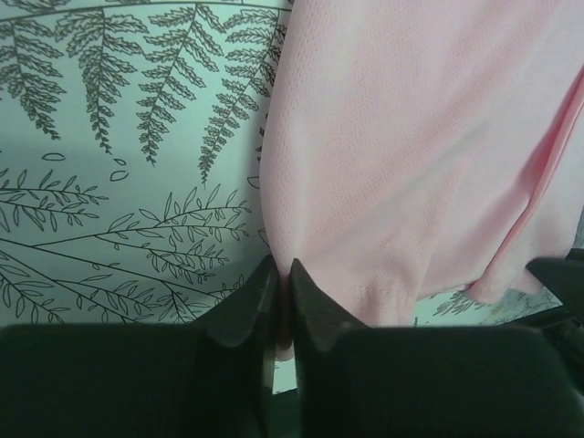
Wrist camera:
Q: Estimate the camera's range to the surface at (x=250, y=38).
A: Approximately 10.4 centimetres.
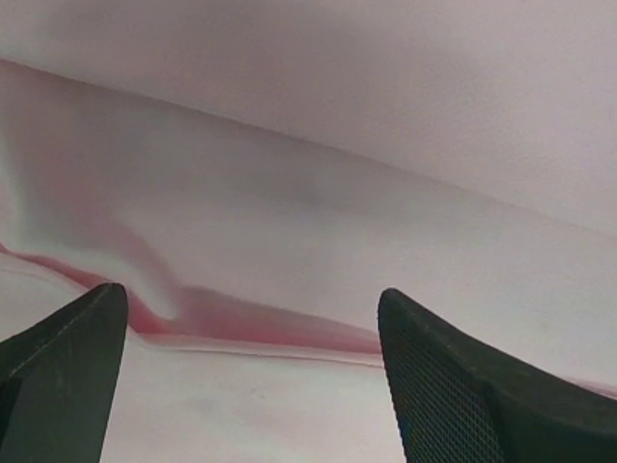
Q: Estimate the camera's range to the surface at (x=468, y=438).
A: Approximately 8.9 centimetres.
